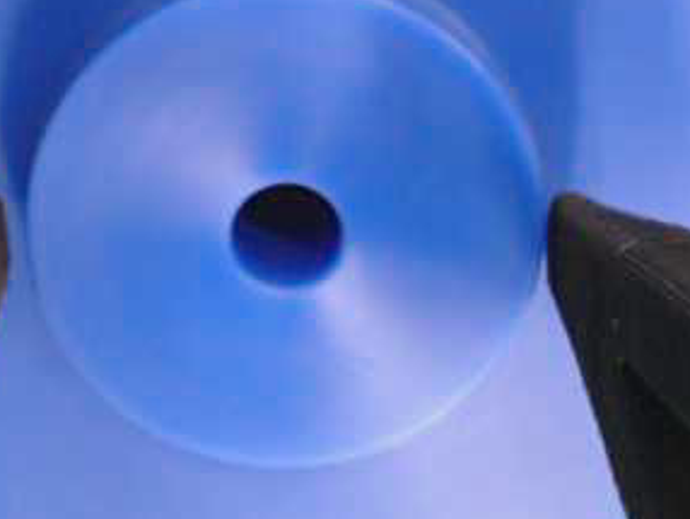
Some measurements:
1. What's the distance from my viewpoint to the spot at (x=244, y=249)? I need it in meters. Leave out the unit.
0.169
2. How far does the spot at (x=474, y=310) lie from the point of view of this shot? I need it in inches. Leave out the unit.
6.7
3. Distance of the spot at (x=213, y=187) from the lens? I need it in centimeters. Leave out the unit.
16.3
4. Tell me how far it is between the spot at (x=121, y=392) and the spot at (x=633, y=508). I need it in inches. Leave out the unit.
2.3
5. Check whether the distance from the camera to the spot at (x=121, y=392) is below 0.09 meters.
No
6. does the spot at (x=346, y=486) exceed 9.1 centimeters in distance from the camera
Yes
